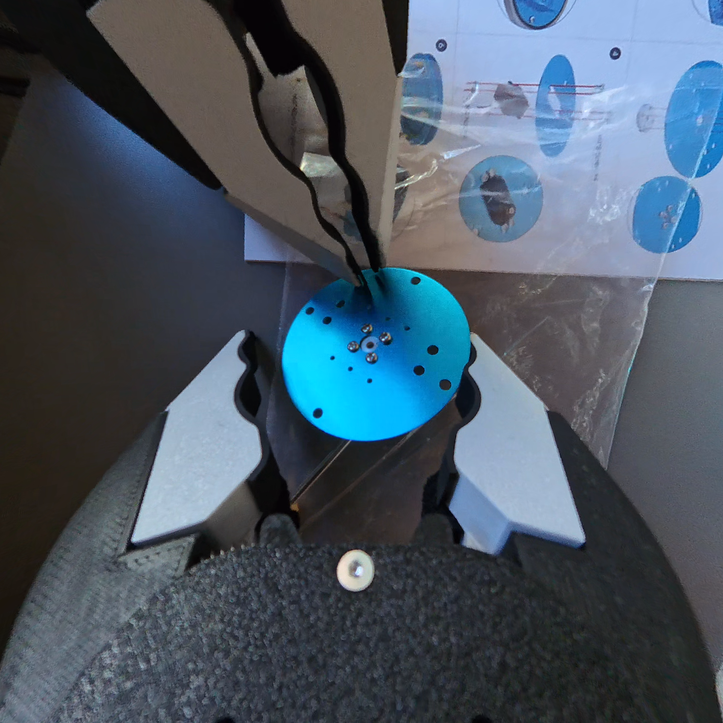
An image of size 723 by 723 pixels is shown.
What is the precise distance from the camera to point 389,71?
8.6 cm

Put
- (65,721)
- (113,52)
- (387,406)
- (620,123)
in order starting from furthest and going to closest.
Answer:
(620,123) > (387,406) > (113,52) > (65,721)

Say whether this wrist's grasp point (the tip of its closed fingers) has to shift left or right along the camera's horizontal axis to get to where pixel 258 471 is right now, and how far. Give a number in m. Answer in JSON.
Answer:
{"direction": "left", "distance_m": 0.023}

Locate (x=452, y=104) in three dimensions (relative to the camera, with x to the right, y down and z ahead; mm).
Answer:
(42, -120, 141)

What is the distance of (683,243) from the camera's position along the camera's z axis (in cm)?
14.7

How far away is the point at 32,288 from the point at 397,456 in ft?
0.636

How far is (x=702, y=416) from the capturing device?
6.06 inches

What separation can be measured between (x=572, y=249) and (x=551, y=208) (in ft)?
0.072

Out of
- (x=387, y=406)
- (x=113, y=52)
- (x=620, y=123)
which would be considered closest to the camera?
(x=113, y=52)

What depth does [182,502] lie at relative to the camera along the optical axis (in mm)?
64

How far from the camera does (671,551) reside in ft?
0.521

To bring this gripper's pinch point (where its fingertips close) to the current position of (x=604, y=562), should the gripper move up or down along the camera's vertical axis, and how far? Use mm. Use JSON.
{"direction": "down", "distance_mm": 51}

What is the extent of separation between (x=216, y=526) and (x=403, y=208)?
0.144m

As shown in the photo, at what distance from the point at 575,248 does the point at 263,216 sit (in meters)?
0.145

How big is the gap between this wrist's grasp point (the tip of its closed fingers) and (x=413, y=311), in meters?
0.034

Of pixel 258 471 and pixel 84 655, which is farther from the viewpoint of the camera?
pixel 258 471

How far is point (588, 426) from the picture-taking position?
0.505 ft

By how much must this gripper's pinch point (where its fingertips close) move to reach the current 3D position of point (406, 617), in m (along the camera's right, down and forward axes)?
(0.007, 0.053, -0.108)

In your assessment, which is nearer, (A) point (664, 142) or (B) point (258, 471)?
(B) point (258, 471)

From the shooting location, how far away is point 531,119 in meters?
0.142

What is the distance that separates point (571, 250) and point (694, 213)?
0.062m

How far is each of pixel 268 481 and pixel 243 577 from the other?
0.024 meters

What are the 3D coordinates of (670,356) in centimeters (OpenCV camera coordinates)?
(15.4, -0.3, 15.2)

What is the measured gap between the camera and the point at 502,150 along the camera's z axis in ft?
0.470

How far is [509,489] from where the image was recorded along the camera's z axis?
0.066 meters

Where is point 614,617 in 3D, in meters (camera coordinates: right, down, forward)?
(0.040, 0.040, 0.047)

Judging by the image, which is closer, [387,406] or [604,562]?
[604,562]
